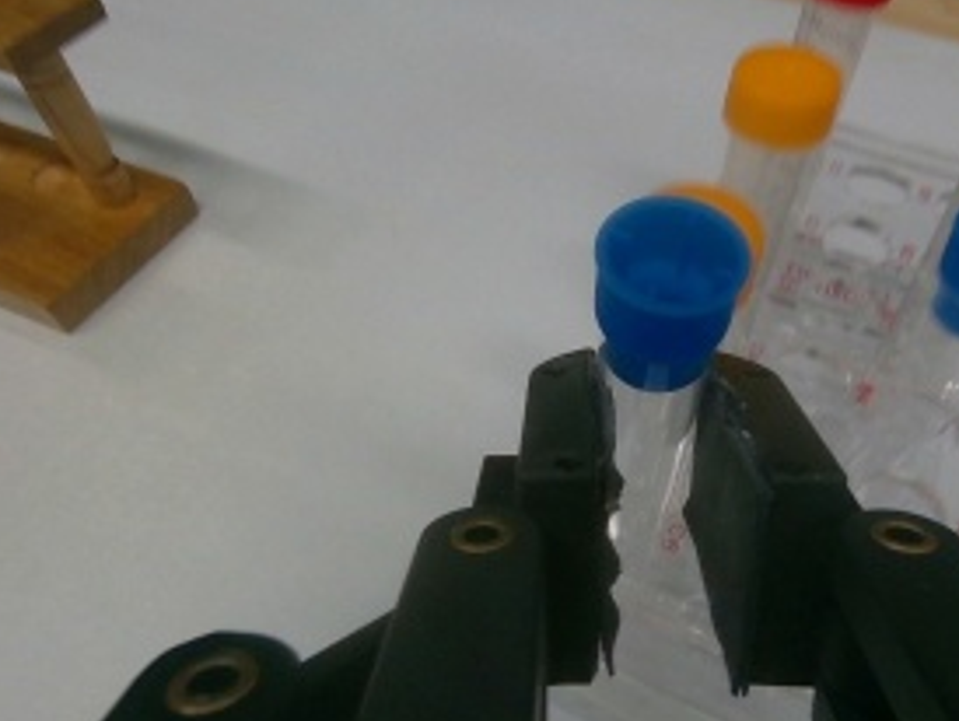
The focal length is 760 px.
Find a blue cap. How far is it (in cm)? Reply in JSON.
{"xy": [670, 246], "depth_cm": 8.0}
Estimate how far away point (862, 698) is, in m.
0.07
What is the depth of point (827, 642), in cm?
7.5
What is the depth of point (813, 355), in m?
0.17
